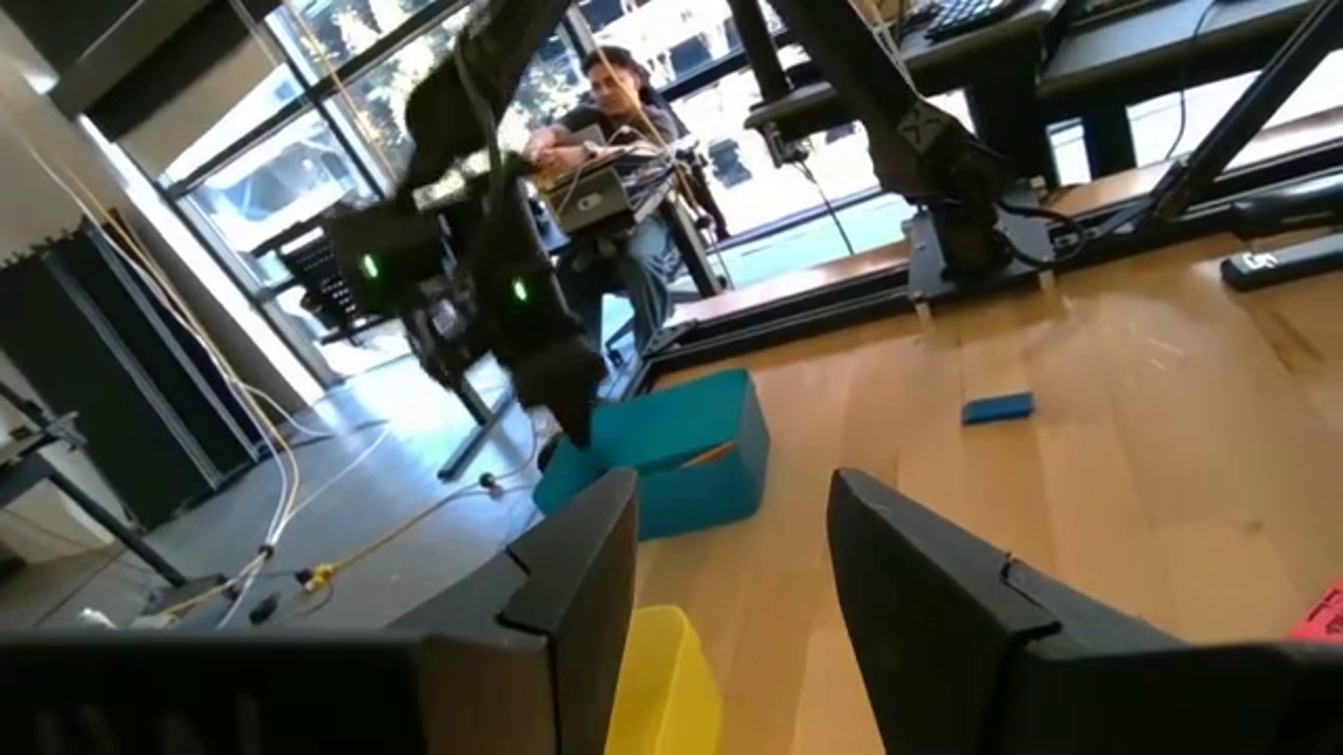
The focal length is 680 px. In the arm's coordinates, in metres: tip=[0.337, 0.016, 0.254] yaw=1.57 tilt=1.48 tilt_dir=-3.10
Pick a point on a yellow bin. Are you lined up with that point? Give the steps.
Yellow bin: at (651, 682)
Going straight down, the gripper lands: below the image
Error right in the image ≈ -0.139 m
Error up in the image ≈ 0.207 m
Image right, in the arm's axes = (cos(yaw), sin(yaw)) = (cos(1.57), sin(1.57)) = (0.001, 1.000)
Image up, in the arm's axes = (-sin(yaw), cos(yaw)) = (-1.000, 0.001)
Move = error right × image right + error up × image up = -0.139 × (0.001, 1.000) + 0.207 × (-1.000, 0.001) = (-0.207, -0.139) m
New position = tip + move = (0.337, 0.016) + (-0.207, -0.139) = (0.130, -0.123) m
Distance to move = √((-0.207)² + (-0.139)²) = 0.249 m
Lined up (within 0.02 m)? 0.249 ≥ 0.02, so no
